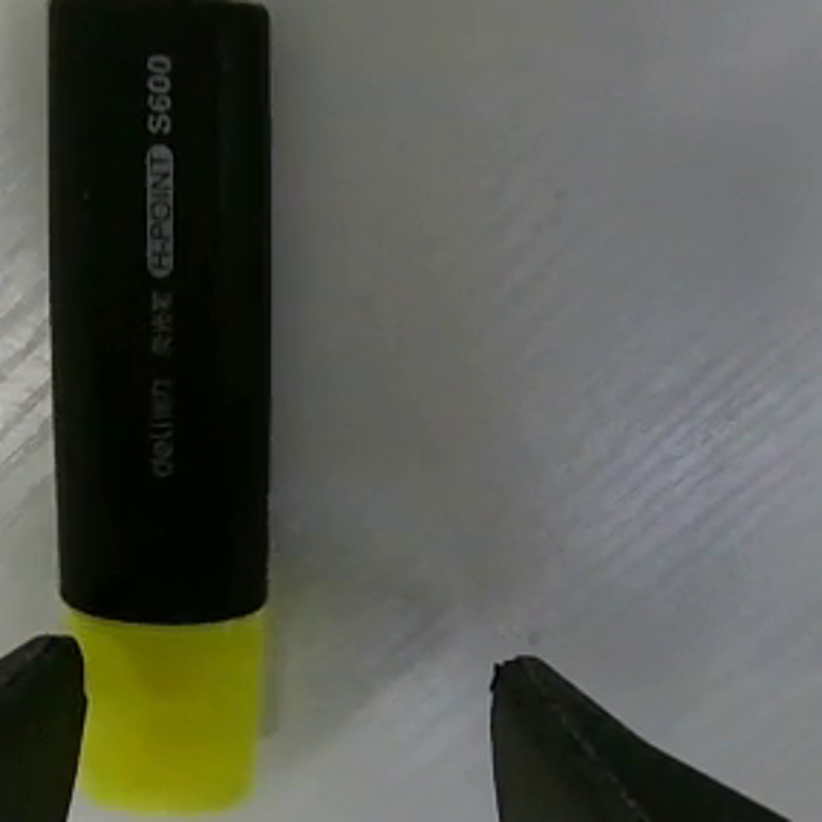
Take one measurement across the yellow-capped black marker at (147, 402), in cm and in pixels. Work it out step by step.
Physical size ~ 2.6 cm
Endpoints: (56, 402), (269, 402)
Size in pixels = 269 - 56 = 213 px
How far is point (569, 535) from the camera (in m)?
0.158
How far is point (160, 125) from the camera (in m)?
0.124
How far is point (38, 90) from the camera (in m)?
0.133
